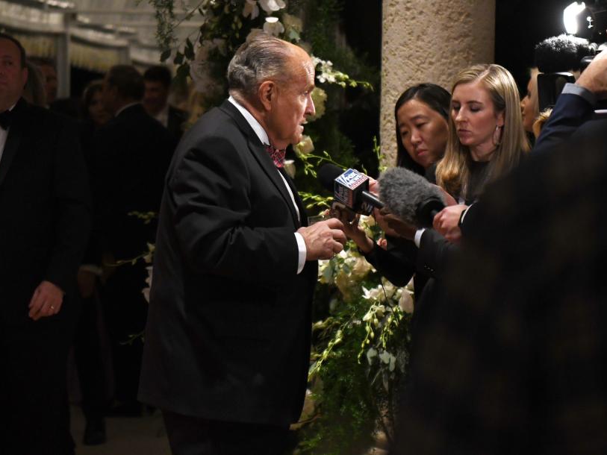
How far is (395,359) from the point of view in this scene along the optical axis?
4.05m

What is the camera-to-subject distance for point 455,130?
361 centimetres

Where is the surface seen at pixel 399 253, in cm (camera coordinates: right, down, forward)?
(34, 9, 372)

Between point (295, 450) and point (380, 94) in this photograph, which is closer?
point (295, 450)

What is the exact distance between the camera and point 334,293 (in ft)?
15.4

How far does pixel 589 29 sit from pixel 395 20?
4.92 ft

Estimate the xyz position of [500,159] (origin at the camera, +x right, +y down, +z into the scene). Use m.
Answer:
(0.65, -0.23, 3.53)

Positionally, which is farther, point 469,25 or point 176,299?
point 469,25

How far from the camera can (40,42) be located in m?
12.5

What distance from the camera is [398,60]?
15.5ft

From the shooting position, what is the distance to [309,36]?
16.5ft

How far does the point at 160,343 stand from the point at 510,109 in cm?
140

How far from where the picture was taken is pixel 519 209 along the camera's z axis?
2.00ft

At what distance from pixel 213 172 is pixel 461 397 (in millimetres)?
2562

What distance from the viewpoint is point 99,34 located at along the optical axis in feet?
48.0

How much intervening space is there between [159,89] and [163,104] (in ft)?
0.50

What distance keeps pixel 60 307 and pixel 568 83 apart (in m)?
2.61

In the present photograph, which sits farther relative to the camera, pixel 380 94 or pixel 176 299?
pixel 380 94

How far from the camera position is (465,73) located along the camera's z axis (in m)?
3.69

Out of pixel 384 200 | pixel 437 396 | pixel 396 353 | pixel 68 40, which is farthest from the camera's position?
pixel 68 40

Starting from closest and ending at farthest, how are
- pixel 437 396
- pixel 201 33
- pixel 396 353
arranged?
pixel 437 396 < pixel 396 353 < pixel 201 33

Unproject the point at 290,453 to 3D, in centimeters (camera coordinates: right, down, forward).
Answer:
(-6, 97, 455)

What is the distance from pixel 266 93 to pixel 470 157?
29.8 inches
